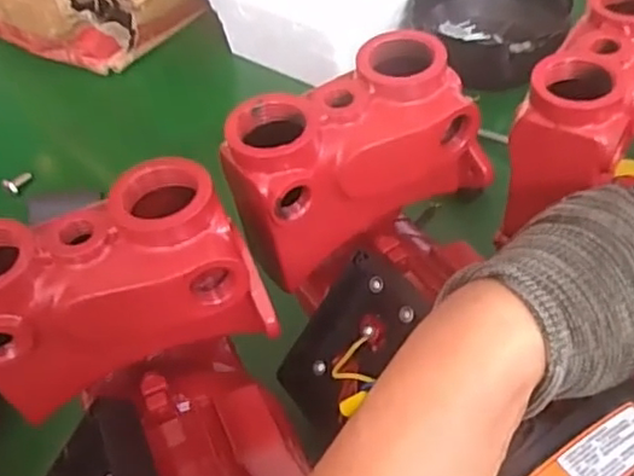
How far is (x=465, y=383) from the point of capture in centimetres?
21.8

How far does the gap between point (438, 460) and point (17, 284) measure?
17.4 centimetres

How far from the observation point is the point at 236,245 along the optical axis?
0.996ft

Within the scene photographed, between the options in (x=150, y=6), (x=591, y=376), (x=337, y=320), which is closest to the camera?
(x=591, y=376)

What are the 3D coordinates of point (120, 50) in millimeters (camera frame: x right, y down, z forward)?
(-182, -173, 694)

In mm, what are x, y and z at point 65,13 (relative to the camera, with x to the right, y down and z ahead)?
(-212, -189, 641)

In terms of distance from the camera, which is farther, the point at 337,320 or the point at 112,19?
the point at 112,19

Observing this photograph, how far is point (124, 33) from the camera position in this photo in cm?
68.4

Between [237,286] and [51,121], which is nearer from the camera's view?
[237,286]

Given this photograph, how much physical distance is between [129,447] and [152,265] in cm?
7.6

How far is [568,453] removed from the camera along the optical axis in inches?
10.95

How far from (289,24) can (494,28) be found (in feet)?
0.68

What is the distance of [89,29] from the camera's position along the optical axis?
0.67 m

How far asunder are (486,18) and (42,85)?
443 mm

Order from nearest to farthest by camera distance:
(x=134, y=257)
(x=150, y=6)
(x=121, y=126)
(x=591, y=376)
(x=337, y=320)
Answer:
(x=591, y=376), (x=134, y=257), (x=337, y=320), (x=150, y=6), (x=121, y=126)

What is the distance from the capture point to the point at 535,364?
0.23 meters

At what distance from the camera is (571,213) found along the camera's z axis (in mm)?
277

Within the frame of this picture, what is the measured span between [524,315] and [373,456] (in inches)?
2.83

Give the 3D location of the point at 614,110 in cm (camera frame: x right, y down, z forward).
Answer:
(13.4, -5.6, 31.0)

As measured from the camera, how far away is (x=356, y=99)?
1.071 feet

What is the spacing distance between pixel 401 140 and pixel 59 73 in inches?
19.96

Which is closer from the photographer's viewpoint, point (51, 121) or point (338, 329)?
point (338, 329)

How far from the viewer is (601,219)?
0.27 meters
